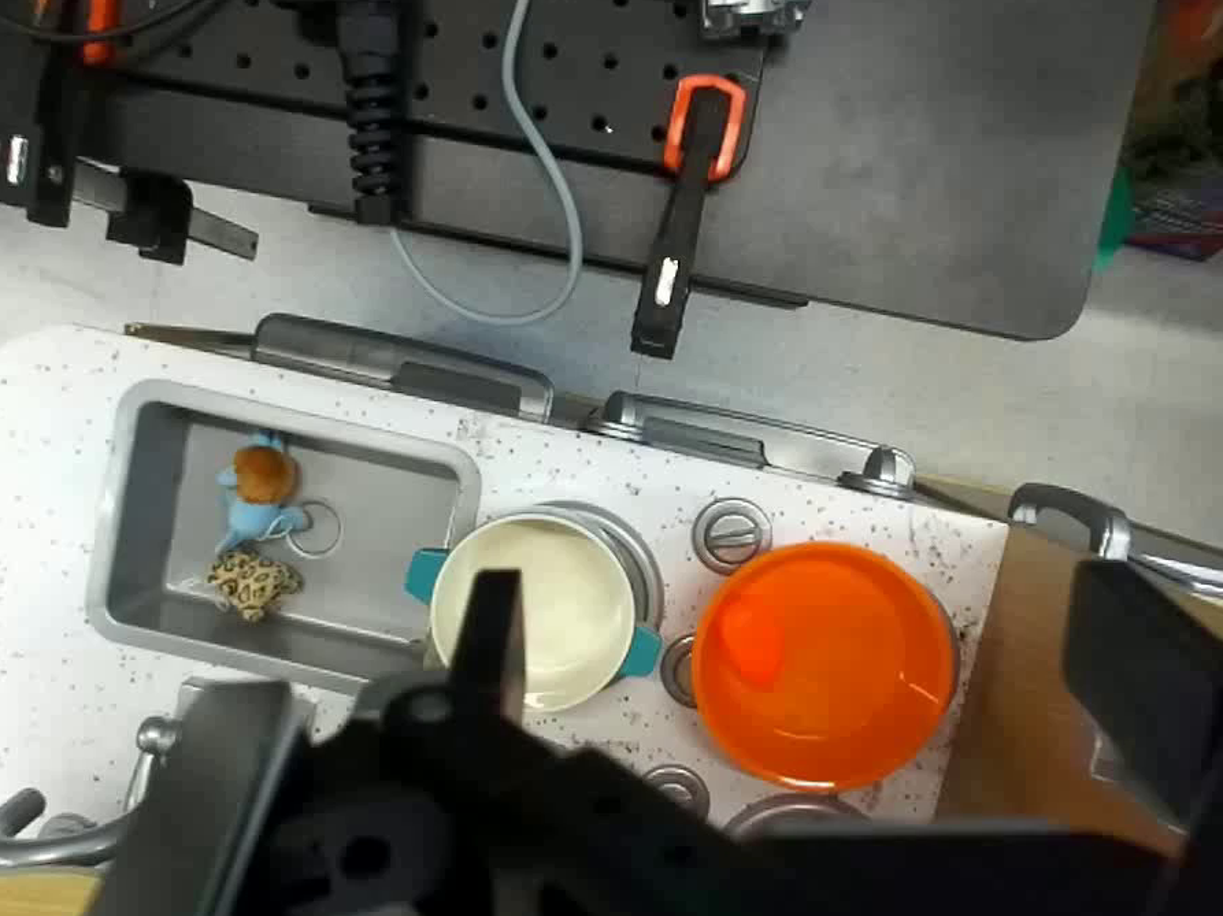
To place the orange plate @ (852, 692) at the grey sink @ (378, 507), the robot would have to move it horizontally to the left in the image.
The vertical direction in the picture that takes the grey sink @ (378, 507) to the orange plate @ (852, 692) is down.
